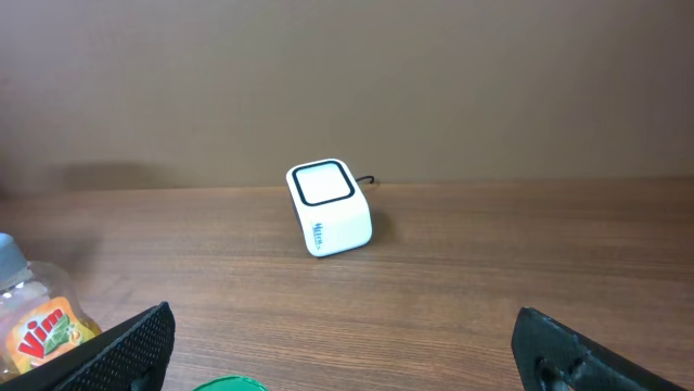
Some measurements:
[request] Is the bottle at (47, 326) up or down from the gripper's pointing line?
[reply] The gripper should go down.
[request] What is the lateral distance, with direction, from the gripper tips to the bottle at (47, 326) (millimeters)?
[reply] 215 millimeters to the left, roughly.
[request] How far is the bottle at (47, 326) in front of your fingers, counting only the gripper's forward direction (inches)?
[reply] That'd be 4.6 inches.
